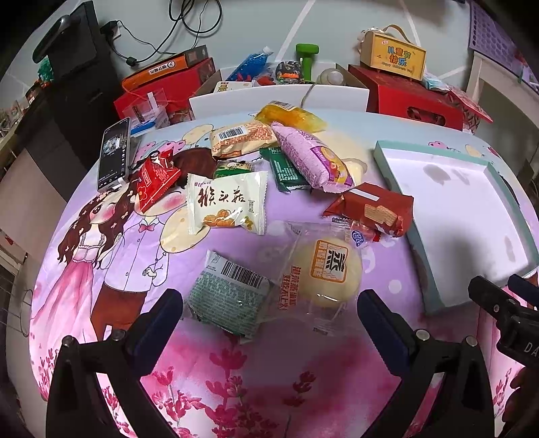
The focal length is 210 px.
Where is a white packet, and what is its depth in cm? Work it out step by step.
Pixel: (227, 201)
Opposite edges: (226, 176), (226, 227)
Span in pixels = 227 - 176 = 51 px
True span ≈ 5.3 cm
Depth = focal length × true span / span in pixels = 210 × 5.3 / 51 = 21.8 cm
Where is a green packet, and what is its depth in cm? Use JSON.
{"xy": [289, 178], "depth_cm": 21.4}
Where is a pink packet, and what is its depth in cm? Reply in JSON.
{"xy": [322, 169], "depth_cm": 17.1}
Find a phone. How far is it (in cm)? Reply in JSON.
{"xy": [113, 172], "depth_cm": 28.5}
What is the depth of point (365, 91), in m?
0.342
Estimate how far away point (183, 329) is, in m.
0.160
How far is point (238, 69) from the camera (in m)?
0.499
